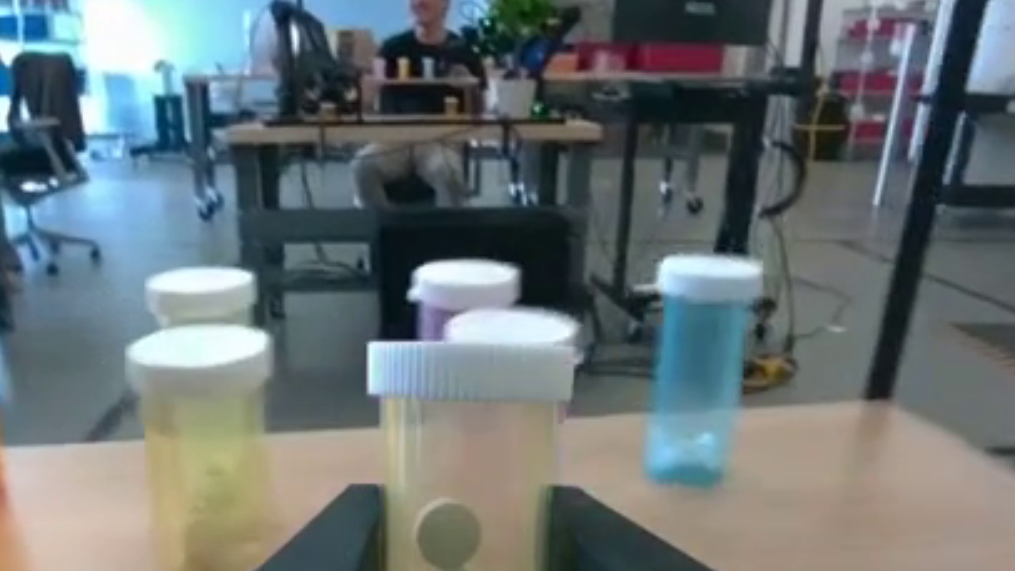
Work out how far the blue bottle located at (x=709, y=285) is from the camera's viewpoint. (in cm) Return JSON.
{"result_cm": 21.5}

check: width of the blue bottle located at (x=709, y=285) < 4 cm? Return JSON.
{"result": true}

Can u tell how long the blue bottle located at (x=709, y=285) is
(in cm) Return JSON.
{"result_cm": 6.6}

